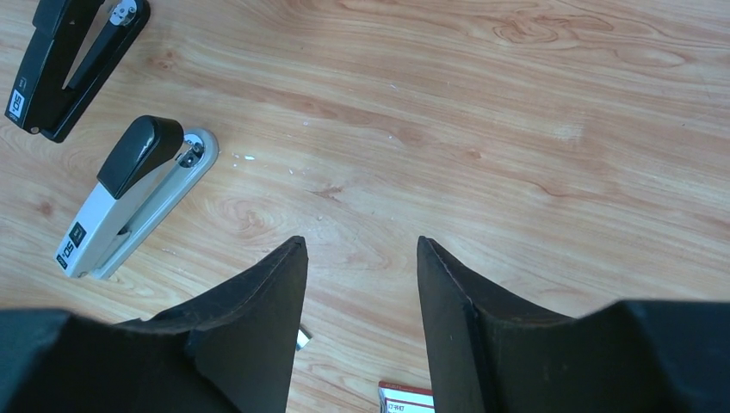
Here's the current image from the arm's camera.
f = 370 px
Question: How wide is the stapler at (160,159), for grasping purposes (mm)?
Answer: 61 millimeters

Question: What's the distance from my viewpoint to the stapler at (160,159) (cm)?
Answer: 26.3 centimeters

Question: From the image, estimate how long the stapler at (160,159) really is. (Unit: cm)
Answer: 14.2 centimeters

